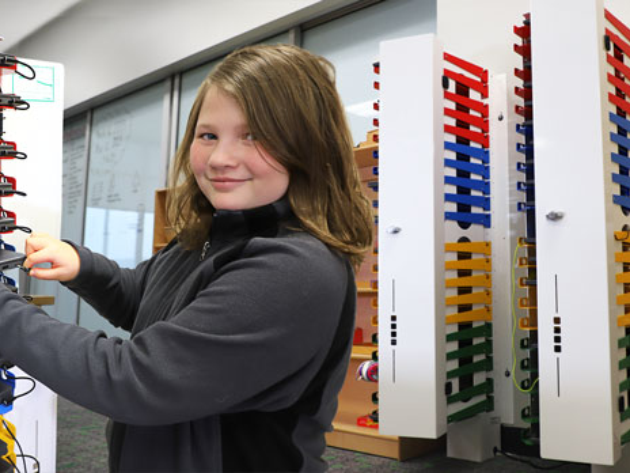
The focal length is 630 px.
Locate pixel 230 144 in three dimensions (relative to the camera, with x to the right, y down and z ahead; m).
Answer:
(-0.12, -0.13, 0.85)

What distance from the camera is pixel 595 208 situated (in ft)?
6.19

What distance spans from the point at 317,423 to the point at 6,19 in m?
6.01

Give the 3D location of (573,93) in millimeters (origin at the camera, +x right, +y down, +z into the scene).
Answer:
(774, -430, 1930)

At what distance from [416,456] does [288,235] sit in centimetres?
211

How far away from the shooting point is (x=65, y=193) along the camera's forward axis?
20.9ft

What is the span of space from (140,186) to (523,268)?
3467 mm

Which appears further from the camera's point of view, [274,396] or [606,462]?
[606,462]

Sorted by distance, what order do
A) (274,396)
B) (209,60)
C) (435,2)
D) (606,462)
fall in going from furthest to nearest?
(209,60), (435,2), (606,462), (274,396)

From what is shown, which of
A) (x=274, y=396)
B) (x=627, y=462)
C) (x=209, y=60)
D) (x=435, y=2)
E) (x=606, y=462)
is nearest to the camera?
(x=274, y=396)

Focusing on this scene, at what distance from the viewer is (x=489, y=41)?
9.64ft

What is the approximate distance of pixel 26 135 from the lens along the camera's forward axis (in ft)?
6.91

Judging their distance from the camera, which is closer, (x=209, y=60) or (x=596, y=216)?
(x=596, y=216)

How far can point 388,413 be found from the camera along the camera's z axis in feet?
7.46

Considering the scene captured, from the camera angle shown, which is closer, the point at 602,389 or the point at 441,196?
the point at 602,389

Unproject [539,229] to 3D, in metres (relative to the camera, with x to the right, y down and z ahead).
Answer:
(0.69, -0.02, 1.97)

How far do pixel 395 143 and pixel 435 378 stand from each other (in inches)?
33.5

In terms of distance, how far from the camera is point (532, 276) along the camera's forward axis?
86.3 inches

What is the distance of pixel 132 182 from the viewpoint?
17.5 ft

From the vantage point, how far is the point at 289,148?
86 cm

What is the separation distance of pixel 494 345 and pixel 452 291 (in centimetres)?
48

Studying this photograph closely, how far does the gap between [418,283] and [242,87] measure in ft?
5.05

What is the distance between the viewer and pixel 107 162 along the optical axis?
5.77 m
